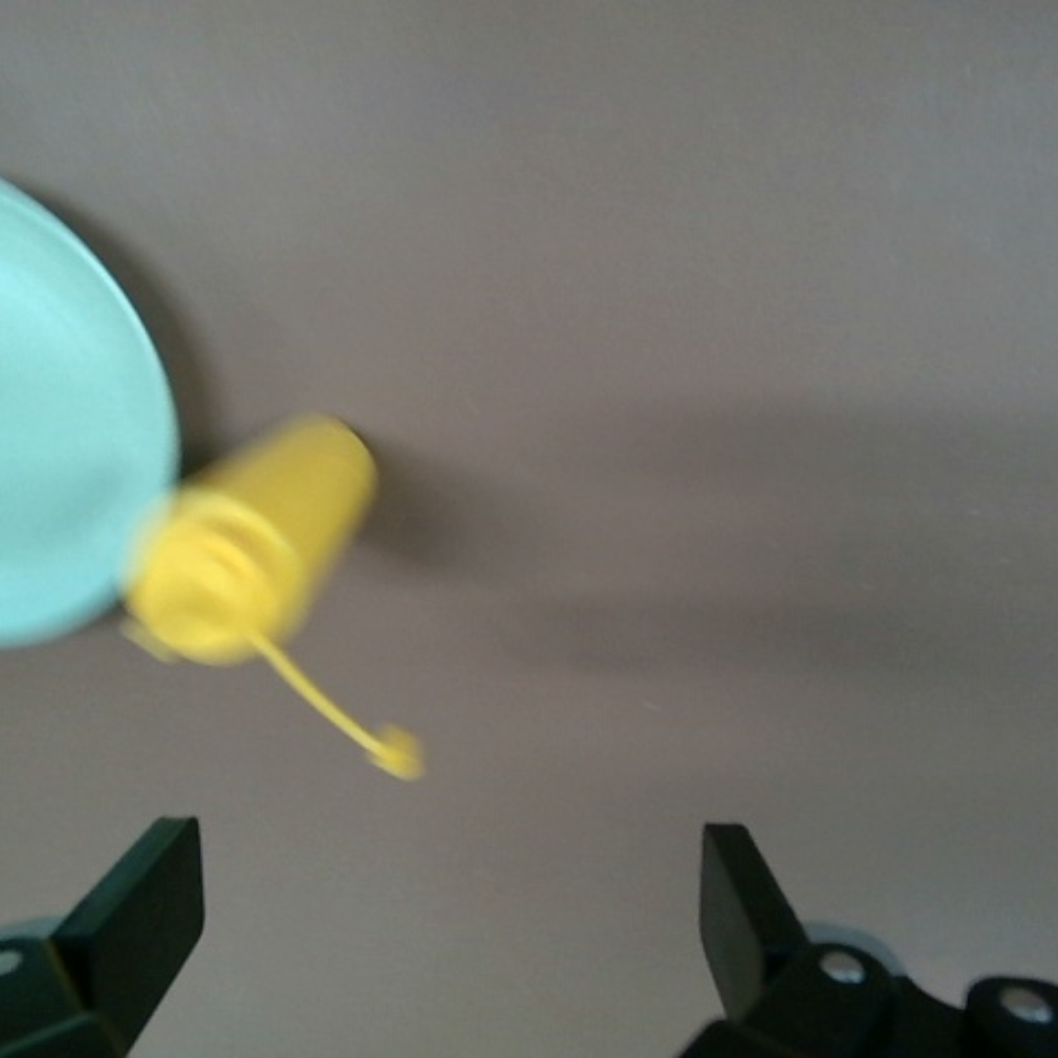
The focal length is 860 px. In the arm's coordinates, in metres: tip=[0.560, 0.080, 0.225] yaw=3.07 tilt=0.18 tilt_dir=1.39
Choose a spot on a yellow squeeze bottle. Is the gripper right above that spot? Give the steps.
Yellow squeeze bottle: at (243, 545)
Going straight down, the gripper lands at: (496, 519)
Offset right in the picture ~ -0.065 m
Offset up in the picture ~ 0.033 m (as if seen from straight overhead; perspective puts the point's pixel below the landing spot)
Picture right, in the arm's axes = (cos(yaw), sin(yaw)) = (cos(3.07), sin(3.07)) = (-0.997, 0.072)
Picture up, in the arm's axes = (-sin(yaw), cos(yaw)) = (-0.072, -0.997)
Move = offset right * picture right + offset up * picture up = -0.065 * (-0.997, 0.072) + 0.033 * (-0.072, -0.997) = (0.062, -0.038) m
Goal = tip + move = (0.560, 0.080) + (0.062, -0.038) = (0.622, 0.042) m
Length of the move = sqrt(0.062**2 + (-0.038)**2) = 0.073 m
Lined up (within 0.02 m)? 0.073 >= 0.02, so no
